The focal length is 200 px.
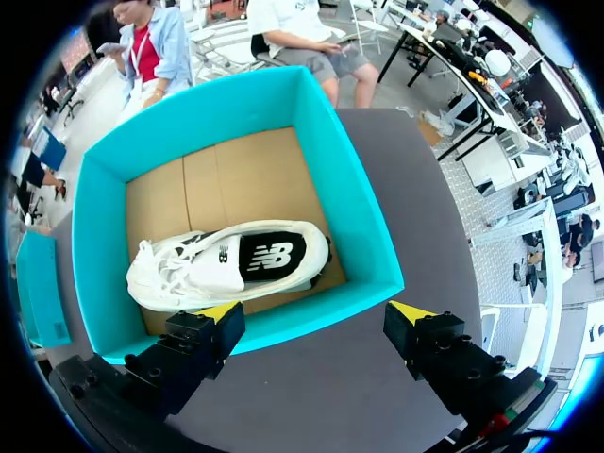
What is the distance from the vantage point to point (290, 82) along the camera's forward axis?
221mm

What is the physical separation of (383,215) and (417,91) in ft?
7.74

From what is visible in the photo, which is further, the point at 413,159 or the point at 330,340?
the point at 413,159

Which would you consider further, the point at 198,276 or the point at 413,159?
the point at 413,159

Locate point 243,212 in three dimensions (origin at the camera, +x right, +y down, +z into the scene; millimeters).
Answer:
(-109, -29, 284)

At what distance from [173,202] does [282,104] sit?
237 millimetres

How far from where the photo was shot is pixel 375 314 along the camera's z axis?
29.2 centimetres

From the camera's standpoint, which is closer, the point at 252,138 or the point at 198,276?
the point at 198,276

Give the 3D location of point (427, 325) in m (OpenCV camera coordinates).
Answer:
(0.048, 0.040, 0.069)

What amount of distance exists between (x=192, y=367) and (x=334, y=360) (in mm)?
277

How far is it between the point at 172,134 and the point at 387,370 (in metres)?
0.53

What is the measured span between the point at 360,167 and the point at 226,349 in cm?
18.0

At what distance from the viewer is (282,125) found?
0.32 metres

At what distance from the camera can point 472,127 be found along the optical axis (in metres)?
1.38

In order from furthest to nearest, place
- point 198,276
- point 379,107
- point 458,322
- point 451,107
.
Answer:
point 451,107, point 379,107, point 198,276, point 458,322

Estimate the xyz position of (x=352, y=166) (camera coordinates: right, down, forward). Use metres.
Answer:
(0.035, -0.063, 0.183)

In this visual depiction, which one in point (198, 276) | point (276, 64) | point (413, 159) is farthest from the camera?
point (276, 64)

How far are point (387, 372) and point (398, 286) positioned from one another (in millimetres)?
238

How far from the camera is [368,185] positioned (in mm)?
177

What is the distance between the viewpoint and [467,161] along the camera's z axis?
147.0cm

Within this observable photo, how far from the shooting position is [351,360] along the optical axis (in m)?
0.27

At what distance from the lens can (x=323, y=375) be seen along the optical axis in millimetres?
258

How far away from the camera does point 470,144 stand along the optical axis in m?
1.35
